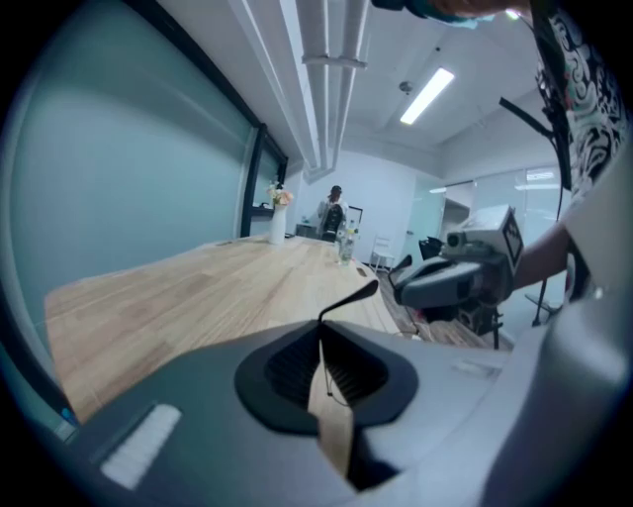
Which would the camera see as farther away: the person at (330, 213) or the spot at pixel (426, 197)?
The spot at pixel (426, 197).

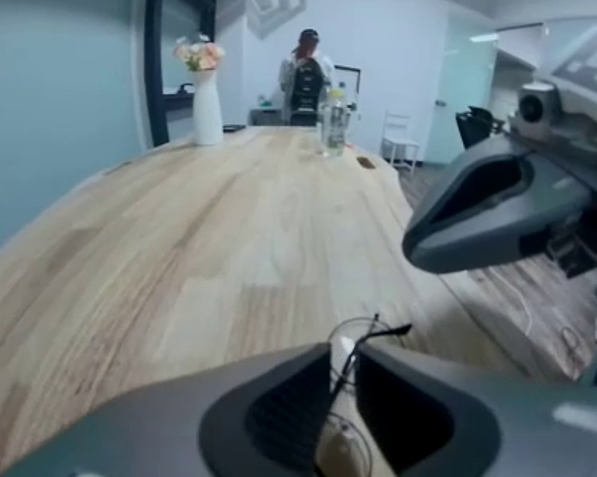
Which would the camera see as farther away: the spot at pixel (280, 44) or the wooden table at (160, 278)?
The spot at pixel (280, 44).

